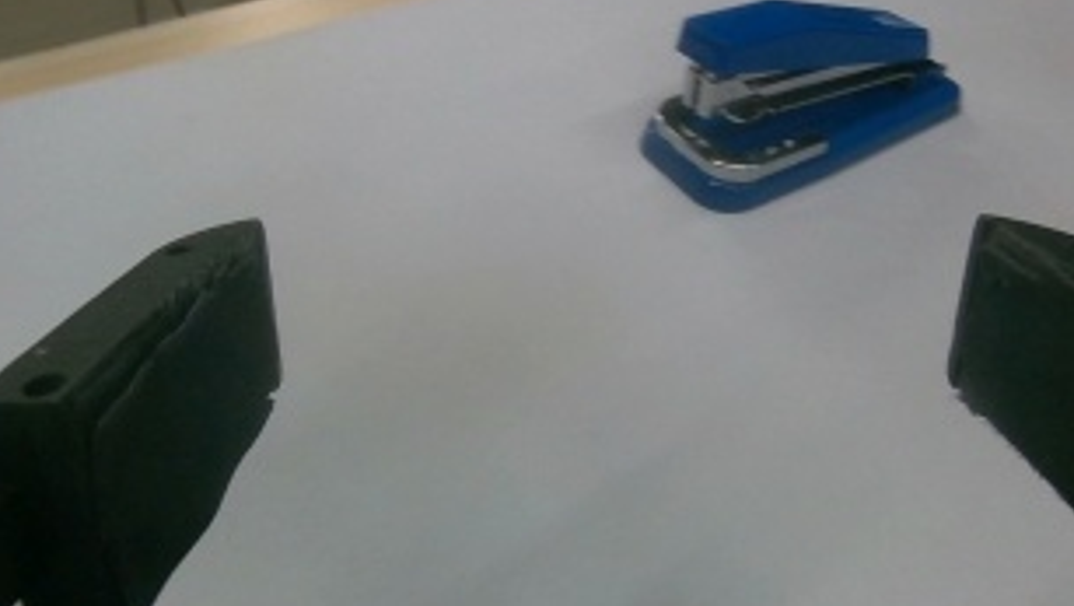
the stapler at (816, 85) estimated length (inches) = 5
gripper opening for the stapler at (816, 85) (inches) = 3
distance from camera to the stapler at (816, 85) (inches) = 11
